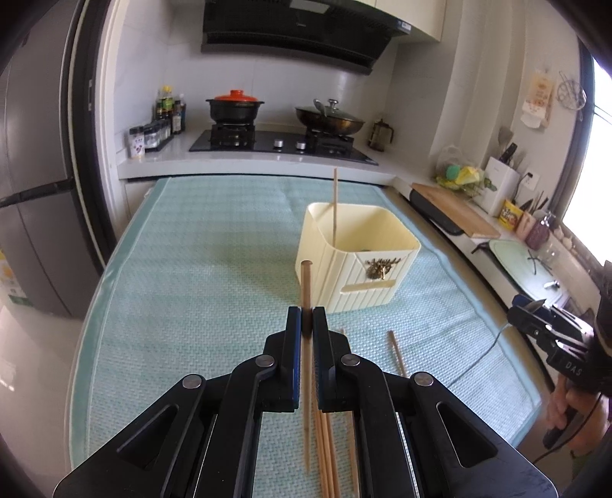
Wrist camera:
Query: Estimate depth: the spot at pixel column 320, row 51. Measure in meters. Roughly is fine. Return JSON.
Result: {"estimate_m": 0.85}
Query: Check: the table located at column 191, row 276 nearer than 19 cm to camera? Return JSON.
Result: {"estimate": false}
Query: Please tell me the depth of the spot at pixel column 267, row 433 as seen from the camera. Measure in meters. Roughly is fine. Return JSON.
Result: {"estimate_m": 0.21}
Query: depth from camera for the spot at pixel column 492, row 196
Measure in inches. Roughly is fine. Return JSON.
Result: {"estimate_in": 31}
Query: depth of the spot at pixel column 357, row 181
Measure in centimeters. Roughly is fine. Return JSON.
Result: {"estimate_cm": 84}
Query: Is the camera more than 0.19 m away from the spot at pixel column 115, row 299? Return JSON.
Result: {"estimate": true}
